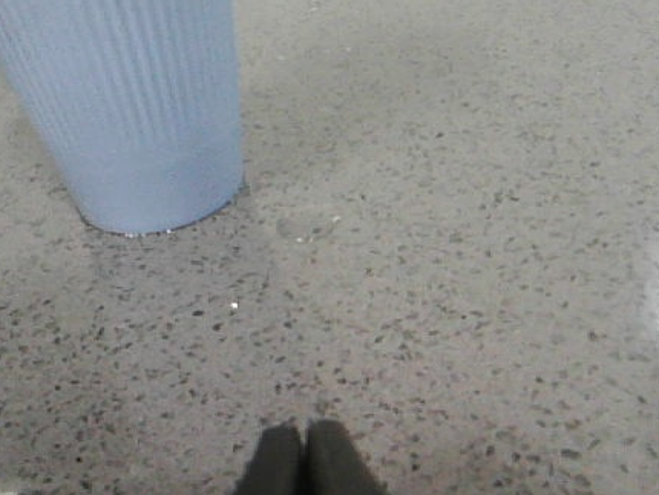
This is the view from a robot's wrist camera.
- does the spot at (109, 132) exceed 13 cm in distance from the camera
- Yep
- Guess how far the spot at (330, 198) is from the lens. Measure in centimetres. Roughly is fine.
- 24 cm
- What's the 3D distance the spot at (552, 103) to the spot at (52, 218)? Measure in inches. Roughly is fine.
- 7 in
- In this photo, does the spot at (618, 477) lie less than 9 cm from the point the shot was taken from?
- Nope
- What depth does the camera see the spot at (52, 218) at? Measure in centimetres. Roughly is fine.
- 25 cm
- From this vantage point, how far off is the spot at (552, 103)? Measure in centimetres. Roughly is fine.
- 27 cm
